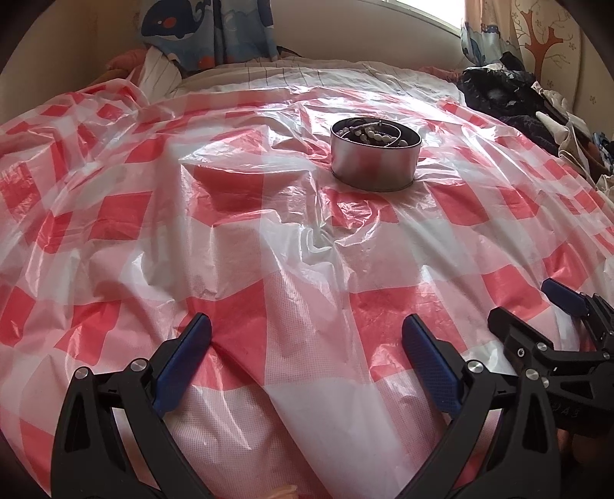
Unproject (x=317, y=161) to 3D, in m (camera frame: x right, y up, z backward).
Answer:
(0.014, 0.103, -0.259)

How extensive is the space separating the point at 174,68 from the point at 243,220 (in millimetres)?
779

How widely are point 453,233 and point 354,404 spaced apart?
15.8 cm

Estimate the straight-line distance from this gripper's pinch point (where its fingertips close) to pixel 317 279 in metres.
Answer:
0.020

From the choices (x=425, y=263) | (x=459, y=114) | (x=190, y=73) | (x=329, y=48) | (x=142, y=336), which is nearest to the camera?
(x=142, y=336)

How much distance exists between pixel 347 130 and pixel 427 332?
0.756 feet

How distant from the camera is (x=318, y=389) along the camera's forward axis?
0.271ft

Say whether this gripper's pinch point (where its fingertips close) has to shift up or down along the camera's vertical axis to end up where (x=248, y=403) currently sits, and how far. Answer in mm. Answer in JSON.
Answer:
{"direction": "down", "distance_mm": 31}

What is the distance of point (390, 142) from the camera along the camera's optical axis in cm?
22.5

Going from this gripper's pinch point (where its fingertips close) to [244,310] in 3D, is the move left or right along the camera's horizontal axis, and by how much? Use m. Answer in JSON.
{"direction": "left", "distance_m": 0.030}

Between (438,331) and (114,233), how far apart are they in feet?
0.781

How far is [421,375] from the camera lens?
86mm

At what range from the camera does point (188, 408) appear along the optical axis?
0.076 metres

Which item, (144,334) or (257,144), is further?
(257,144)

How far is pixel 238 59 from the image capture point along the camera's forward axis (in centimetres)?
65.1

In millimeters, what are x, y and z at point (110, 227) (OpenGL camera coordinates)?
(-160, 19, -146)

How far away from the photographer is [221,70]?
58.9cm

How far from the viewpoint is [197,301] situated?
11.7cm

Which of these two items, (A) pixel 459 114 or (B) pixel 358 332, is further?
(A) pixel 459 114

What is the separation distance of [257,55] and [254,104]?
1.817 ft

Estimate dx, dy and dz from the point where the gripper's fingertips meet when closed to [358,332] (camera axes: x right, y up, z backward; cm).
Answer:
(2.8, -0.8, 1.4)

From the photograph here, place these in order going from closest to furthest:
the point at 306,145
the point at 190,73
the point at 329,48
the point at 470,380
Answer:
the point at 470,380 → the point at 306,145 → the point at 190,73 → the point at 329,48

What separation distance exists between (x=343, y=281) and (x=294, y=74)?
0.724 meters

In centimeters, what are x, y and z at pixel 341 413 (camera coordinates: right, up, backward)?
(1.4, -6.4, -7.7)

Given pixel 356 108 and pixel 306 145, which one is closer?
pixel 306 145

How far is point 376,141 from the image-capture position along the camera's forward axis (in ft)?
0.759

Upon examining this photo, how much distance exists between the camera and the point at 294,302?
0.114 m
